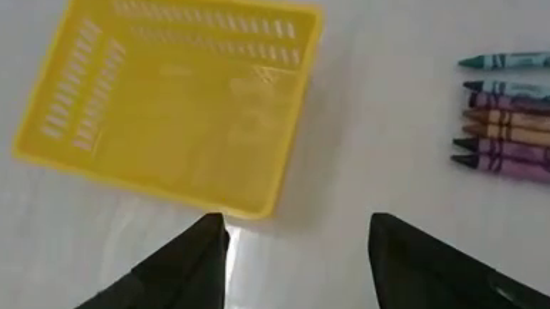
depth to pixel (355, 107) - 27.8 cm
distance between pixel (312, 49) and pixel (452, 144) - 9.9 cm
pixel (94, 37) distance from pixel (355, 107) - 17.2 cm
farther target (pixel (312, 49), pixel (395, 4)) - pixel (395, 4)
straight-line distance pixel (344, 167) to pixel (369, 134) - 2.5 cm
